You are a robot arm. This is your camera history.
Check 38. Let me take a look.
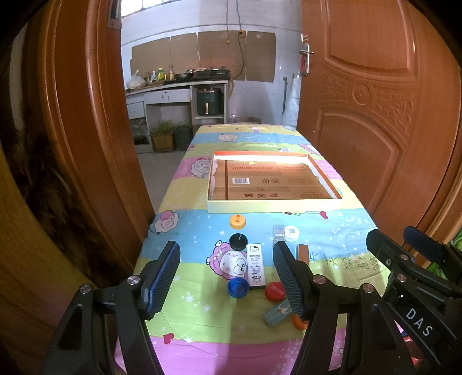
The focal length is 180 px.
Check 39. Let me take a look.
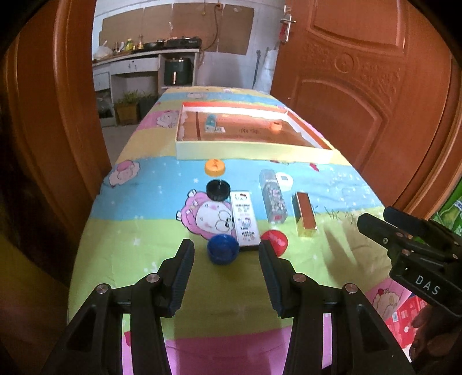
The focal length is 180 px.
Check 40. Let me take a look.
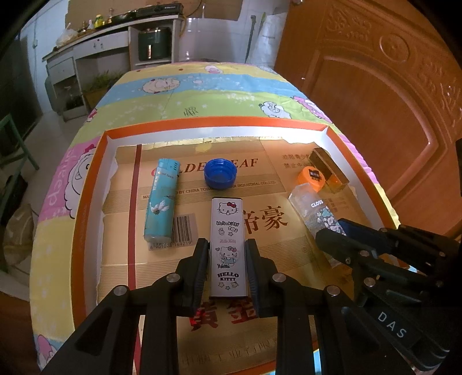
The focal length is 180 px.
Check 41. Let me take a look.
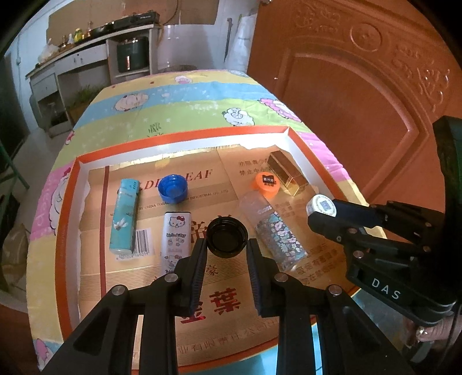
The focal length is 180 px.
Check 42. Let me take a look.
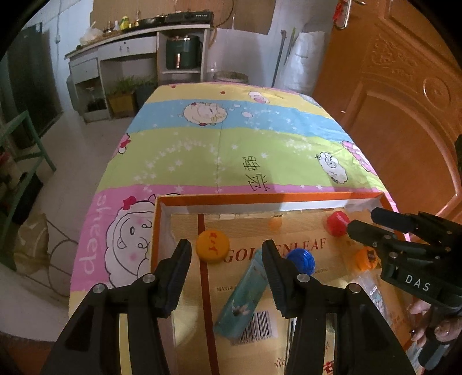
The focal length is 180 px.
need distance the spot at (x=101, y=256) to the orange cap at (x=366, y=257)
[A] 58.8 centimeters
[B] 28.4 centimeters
[B]

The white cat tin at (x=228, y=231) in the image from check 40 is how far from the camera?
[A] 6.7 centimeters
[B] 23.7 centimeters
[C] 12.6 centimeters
[C]

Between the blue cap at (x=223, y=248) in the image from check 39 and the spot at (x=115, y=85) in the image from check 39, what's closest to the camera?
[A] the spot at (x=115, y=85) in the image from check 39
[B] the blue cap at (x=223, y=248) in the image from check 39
[B]

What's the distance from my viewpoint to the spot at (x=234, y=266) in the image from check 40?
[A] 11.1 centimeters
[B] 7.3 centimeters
[A]

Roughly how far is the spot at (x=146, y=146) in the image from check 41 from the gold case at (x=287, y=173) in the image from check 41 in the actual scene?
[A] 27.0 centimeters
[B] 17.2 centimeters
[B]

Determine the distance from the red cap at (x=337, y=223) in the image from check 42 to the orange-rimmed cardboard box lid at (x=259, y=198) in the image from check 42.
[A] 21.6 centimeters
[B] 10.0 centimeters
[B]

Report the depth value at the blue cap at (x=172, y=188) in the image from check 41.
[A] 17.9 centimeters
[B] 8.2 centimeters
[A]

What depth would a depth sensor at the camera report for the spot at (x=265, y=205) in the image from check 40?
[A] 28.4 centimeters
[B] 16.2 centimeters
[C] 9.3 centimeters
[B]

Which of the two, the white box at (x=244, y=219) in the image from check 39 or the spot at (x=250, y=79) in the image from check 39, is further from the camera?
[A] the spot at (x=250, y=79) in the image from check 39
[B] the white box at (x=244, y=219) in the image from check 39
[A]

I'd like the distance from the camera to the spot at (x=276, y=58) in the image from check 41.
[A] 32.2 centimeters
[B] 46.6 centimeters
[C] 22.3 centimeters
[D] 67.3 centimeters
[B]

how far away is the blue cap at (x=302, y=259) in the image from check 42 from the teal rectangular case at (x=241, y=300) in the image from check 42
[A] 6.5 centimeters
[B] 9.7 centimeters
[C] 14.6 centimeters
[A]

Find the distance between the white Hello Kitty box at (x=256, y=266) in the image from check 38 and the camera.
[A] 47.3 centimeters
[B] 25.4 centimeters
[B]

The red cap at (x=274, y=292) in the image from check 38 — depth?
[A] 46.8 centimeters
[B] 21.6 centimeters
[B]

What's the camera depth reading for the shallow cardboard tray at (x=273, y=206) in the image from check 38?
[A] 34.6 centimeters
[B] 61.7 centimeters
[A]

